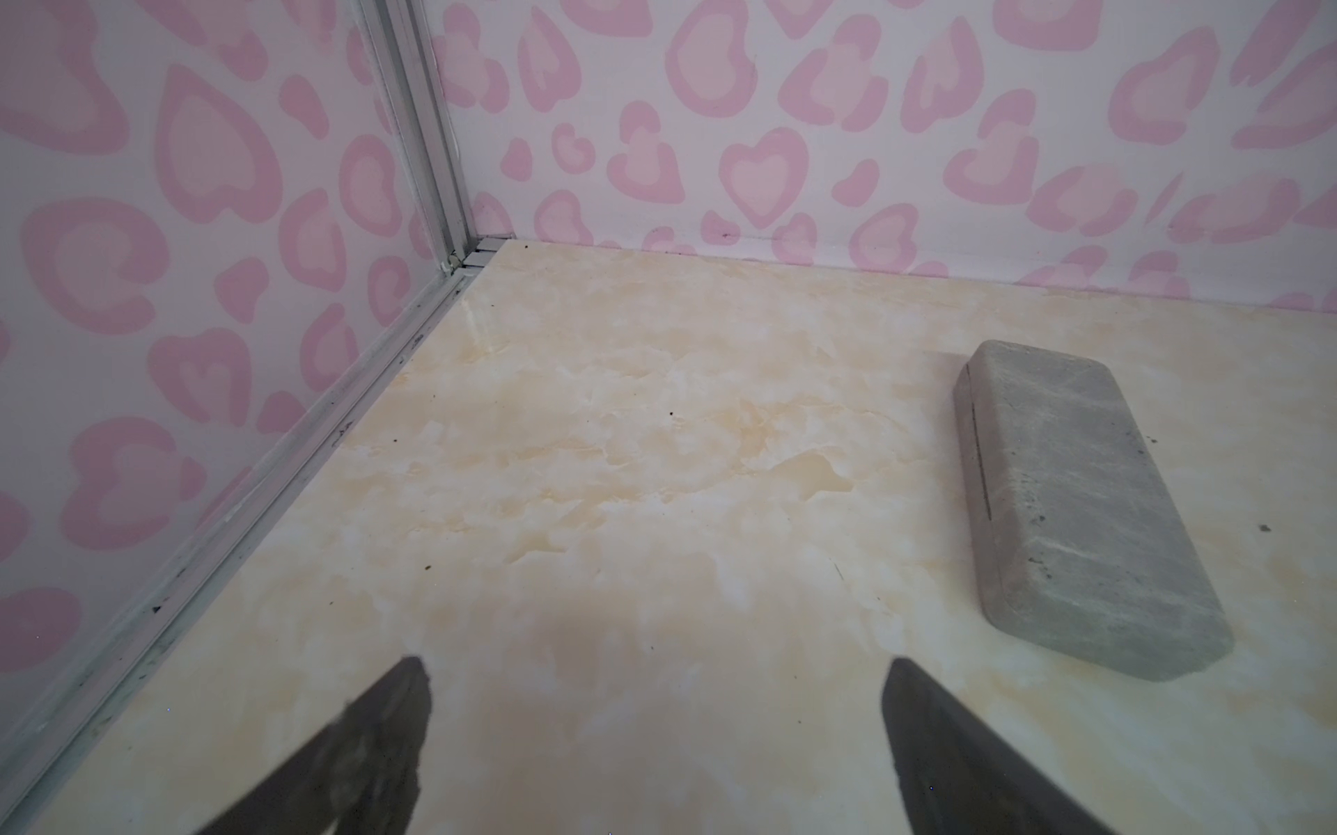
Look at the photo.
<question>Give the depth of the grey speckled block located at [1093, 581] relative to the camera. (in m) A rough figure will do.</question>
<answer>~0.17 m</answer>
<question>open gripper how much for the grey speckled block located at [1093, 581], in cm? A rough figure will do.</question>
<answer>~9 cm</answer>
